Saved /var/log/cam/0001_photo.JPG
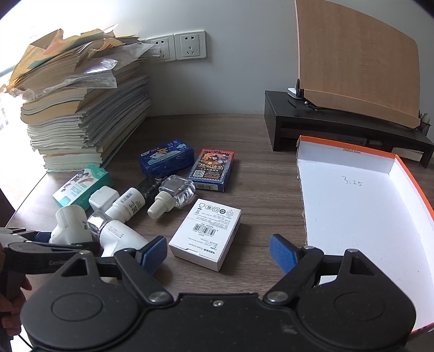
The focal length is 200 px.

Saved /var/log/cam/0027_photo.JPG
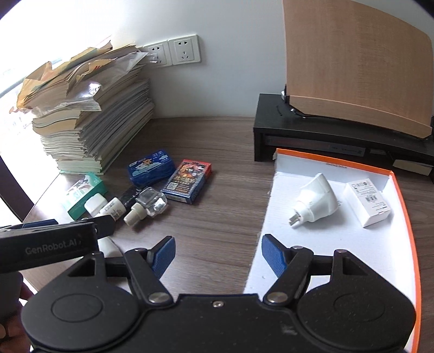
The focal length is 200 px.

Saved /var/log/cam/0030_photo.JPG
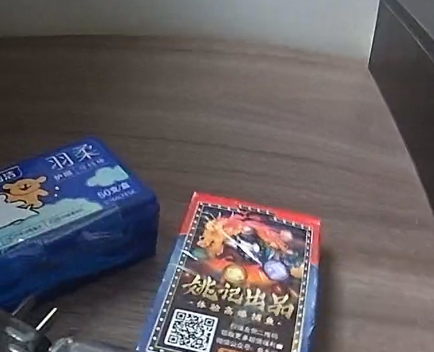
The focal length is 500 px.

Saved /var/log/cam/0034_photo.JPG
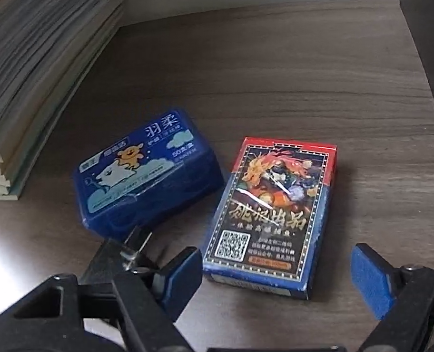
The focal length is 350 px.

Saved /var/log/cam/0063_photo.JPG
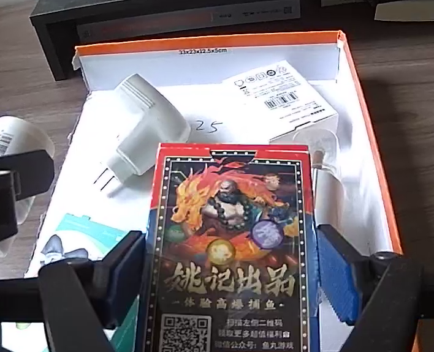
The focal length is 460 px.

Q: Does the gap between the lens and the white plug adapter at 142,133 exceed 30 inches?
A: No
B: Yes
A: A
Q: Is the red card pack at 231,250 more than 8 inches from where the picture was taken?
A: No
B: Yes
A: A
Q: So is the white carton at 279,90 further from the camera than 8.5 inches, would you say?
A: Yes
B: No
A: A
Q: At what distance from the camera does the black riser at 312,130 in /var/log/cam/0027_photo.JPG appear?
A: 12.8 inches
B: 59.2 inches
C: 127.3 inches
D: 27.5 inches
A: A
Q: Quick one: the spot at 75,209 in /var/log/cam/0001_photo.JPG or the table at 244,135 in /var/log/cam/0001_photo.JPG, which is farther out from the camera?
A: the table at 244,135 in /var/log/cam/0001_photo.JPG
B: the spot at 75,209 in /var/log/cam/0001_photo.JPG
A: A
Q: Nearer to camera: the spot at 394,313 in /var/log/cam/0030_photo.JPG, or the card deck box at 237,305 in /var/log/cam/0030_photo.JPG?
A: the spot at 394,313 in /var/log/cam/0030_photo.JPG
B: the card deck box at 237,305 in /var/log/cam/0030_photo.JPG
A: B
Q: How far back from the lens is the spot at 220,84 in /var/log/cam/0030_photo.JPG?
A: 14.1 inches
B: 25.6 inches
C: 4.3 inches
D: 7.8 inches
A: A
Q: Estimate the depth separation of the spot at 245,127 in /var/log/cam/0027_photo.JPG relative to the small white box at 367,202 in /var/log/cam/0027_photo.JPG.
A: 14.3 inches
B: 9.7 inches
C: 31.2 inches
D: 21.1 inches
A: B
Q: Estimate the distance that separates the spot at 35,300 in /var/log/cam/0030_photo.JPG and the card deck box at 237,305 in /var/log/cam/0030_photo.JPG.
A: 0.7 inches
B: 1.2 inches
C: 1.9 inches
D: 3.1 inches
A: D
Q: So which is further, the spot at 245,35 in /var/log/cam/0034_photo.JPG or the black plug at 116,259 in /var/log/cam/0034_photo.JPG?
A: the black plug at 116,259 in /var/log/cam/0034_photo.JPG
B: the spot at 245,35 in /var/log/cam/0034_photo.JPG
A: B
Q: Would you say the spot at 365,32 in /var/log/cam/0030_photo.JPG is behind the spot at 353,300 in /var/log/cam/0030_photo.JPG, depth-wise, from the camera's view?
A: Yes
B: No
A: A
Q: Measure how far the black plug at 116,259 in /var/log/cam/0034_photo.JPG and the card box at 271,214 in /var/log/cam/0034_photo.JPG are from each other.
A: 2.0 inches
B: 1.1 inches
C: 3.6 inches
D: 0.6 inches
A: C
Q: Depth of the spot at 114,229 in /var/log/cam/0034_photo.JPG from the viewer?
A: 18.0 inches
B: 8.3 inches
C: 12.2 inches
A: B
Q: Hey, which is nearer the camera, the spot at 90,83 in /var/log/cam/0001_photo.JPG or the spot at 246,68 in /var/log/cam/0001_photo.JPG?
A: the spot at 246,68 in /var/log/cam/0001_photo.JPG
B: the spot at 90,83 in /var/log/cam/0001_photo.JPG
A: B
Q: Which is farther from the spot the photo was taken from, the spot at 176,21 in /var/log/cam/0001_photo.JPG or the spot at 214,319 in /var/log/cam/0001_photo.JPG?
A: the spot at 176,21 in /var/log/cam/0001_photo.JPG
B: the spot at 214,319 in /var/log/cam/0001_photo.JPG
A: A
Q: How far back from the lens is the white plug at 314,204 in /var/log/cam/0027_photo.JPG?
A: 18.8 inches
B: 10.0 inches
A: B
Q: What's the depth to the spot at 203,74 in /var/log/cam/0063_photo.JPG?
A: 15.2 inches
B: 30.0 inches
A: A
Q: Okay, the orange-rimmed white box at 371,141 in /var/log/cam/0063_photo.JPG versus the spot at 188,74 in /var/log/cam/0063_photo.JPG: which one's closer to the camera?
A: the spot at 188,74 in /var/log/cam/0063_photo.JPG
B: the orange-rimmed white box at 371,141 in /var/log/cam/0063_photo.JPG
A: B
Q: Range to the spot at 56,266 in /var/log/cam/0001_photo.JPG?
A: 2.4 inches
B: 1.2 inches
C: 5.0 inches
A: C
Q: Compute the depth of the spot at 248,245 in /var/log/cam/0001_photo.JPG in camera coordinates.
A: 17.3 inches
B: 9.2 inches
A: B
